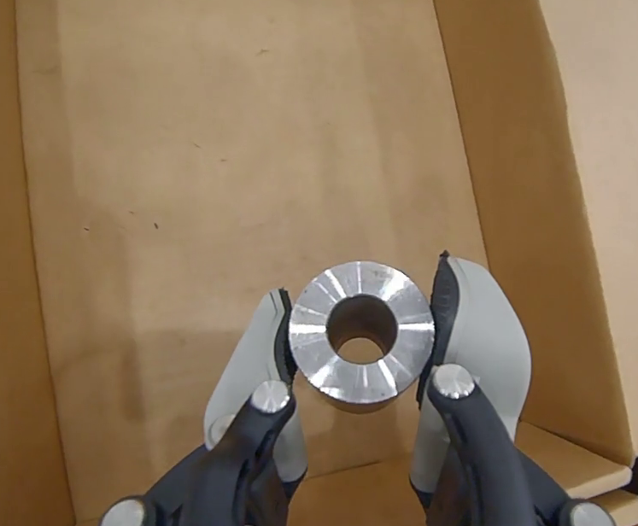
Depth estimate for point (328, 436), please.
~7.2 inches.
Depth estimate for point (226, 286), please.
~7.5 inches.
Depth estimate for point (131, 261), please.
~7.5 inches.
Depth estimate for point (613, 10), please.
~7.0 inches.
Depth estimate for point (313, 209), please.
~7.8 inches.
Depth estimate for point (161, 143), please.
~7.8 inches.
